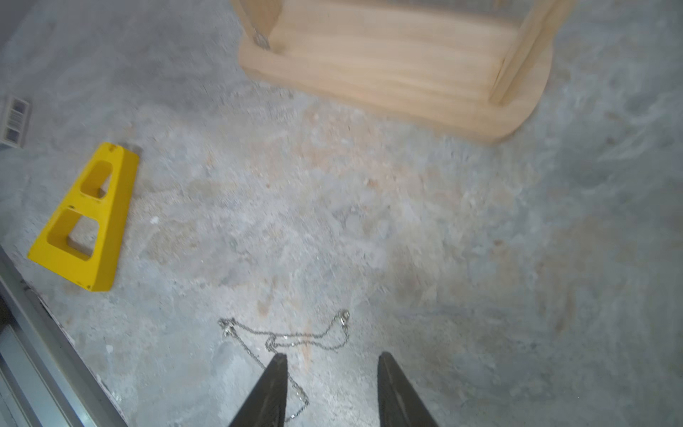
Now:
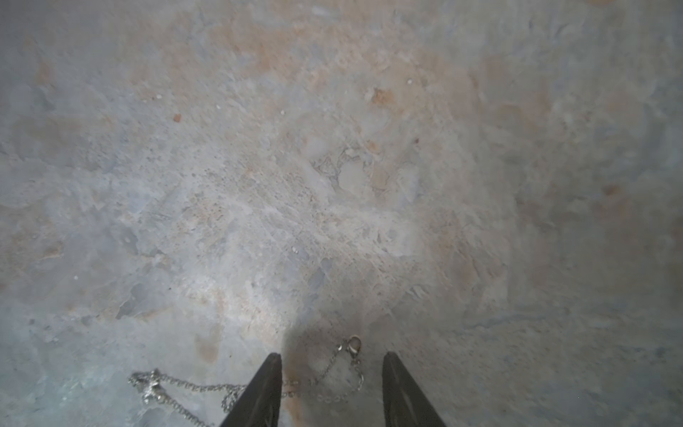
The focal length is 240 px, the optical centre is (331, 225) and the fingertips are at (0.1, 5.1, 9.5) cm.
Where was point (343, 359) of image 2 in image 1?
[337, 325]
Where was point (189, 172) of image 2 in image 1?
[269, 212]
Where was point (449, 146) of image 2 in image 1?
[406, 211]
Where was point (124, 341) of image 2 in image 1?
[219, 299]
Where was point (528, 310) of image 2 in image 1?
[449, 308]
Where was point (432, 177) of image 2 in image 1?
[396, 226]
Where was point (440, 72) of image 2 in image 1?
[403, 173]
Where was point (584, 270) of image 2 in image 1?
[483, 287]
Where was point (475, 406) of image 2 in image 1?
[414, 366]
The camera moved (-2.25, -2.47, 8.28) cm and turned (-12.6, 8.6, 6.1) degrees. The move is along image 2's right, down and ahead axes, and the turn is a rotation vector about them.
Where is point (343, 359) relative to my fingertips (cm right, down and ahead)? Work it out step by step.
In image 1: (337, 325)
Lens distortion: small
Without the rotation = (337, 325) rotated by (12.6, -8.6, -6.1) degrees = (309, 268)
Shift in y = 268 − 359 = -91 px
Pixels from centre = 268 − 225 = 43 px
Depth = (focal length × move down − pixels from centre × move ahead) / shift = (240 × (-2.47) − 43 × 8.28) / (-91) = (-592.8 − 356.04) / (-91) = -948.84 / (-91) = 10.4 cm
Right of the camera ≈ 0.6 cm
Down from the camera ≈ 5.4 cm
From the fingertips = (right, down, depth) − fingertips = (0.6, 5.4, 10.4) − (0.1, 5.1, 9.5) = (0.5, 0.3, 0.9) cm
Between the fingers? maybe
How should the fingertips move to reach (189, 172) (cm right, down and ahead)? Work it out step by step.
In image 1: (269, 212)
Lens distortion: small
Without the rotation = (269, 212) rotated by (12.6, -8.6, -6.1) degrees = (222, 165)
Shift in x = 222 − 189 = 33 px
Pixels from centre = 222 − 331 = -109 px
Depth = (focal length × move right − pixels from centre × move ahead) / shift = (240 × (-2.25) − (-109) × 8.28) / 33 = (-540 − (-902.52)) / 33 = 362.52 / 33 = 11.0 cm
Right of the camera = (x − centre x) × depth / focal length = (189 − 331) × 11.0 / 240 = -6.5 cm
Down from the camera = (y − centre y) × depth / focal length = (172 − 225) × 11.0 / 240 = -2.4 cm
From the fingertips = (right, down, depth) − fingertips = (-6.5, -2.4, 11.0) − (0.1, 5.1, 9.5) = (-6.6, -7.5, 1.5) cm
Between the fingers? no
